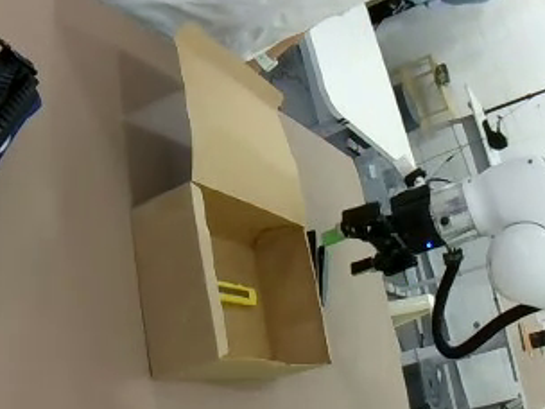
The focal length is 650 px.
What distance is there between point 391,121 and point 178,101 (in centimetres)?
103.3

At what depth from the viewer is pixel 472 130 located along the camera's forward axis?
139.97 inches

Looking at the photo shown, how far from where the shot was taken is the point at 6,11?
0.61 meters

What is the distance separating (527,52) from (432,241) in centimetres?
413.2

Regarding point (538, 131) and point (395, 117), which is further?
point (538, 131)

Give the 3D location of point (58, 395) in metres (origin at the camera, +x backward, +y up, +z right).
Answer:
(-0.508, -0.157, -0.181)

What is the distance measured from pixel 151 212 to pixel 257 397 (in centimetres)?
27.3

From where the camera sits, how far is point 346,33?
1684 millimetres

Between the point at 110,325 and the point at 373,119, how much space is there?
114.4 centimetres

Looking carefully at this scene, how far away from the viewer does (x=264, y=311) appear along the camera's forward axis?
2.773 feet

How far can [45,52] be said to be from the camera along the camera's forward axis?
64.1 centimetres

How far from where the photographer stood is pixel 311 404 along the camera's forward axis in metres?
0.87

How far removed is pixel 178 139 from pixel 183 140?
10mm

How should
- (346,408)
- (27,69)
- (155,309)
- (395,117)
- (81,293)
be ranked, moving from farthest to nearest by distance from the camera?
(395,117)
(346,408)
(155,309)
(81,293)
(27,69)

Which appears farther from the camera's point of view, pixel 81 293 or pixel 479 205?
pixel 479 205

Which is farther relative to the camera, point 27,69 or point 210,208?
point 210,208

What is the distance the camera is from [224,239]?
825mm

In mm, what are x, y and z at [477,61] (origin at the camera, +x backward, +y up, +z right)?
(-4689, 1104, 1543)

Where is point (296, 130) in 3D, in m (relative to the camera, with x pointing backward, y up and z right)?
(-1.152, 0.133, 0.043)

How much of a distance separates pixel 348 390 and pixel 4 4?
74.2 cm

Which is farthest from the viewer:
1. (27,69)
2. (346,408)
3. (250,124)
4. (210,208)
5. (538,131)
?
(538,131)

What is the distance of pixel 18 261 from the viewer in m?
0.52

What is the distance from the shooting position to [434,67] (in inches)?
172.58
